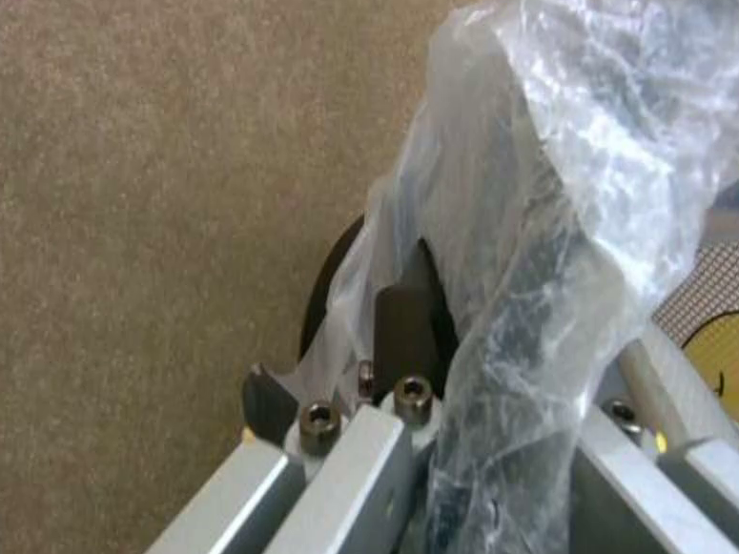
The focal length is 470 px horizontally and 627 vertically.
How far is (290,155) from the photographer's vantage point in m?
0.41

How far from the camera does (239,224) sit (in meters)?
0.38

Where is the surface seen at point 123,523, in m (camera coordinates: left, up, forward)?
(0.165, -0.124, 0.318)

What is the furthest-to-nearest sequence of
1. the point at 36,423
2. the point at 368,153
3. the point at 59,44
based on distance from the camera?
1. the point at 368,153
2. the point at 59,44
3. the point at 36,423

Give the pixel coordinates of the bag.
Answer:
[584,174]

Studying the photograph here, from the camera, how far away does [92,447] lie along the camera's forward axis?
31.7 cm

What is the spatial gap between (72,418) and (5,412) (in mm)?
37

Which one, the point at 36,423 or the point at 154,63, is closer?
the point at 36,423

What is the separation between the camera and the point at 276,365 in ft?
1.22

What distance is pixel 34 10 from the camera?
35.1 cm

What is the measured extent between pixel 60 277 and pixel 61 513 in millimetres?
116

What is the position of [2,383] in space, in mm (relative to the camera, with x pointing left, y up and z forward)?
(233, -51, 305)

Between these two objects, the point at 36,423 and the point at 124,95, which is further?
the point at 124,95

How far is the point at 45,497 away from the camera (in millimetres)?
304

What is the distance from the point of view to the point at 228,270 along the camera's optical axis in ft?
1.22

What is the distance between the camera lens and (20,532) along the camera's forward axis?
0.972 feet

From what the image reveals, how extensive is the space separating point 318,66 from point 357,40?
0.161 feet

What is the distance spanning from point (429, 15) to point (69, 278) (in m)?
0.38
